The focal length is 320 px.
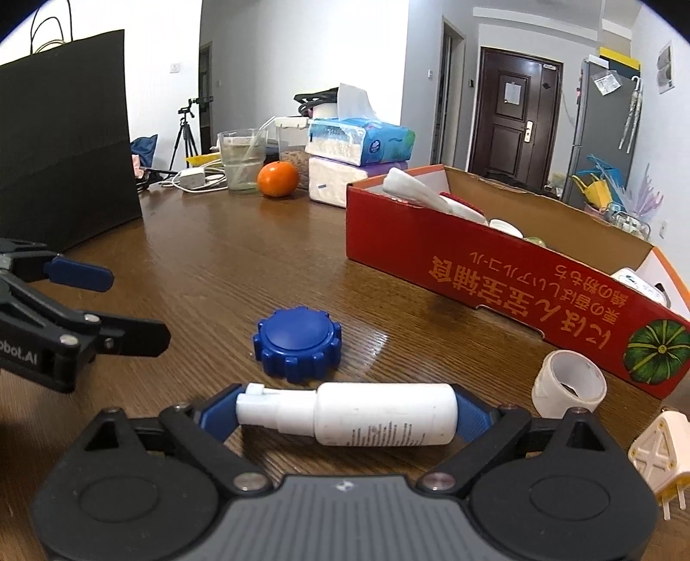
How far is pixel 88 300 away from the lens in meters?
0.233

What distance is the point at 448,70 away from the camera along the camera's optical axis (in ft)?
9.159

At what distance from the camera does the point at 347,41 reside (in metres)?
2.106

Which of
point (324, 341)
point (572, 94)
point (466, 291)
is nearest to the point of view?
point (324, 341)

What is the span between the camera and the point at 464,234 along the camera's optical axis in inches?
8.45

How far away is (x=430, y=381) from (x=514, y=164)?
181.75 inches

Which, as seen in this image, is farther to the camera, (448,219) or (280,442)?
(448,219)

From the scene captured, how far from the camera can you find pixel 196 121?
215.0 cm

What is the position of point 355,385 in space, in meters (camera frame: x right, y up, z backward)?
(0.004, -0.029, -0.126)

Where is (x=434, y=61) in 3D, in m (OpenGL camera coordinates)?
(0.858, 2.450, -2.356)

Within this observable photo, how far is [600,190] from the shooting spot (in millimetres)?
1640

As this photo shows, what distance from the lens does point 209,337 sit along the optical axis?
20.4cm

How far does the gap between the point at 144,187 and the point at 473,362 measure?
0.734 m

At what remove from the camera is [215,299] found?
241 mm

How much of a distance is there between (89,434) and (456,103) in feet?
13.807

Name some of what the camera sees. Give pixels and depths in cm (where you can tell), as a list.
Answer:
- white spray bottle (367, 414): 11.5 cm
- white plug adapter (660, 453)
- black bag (65, 138)
- blue ribbed cap (298, 343): 17.7 cm
- red cardboard box (496, 276): 21.5 cm
- white ring-shaped cap (569, 384)

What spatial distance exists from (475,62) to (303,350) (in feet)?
15.738

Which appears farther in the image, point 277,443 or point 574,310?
point 574,310
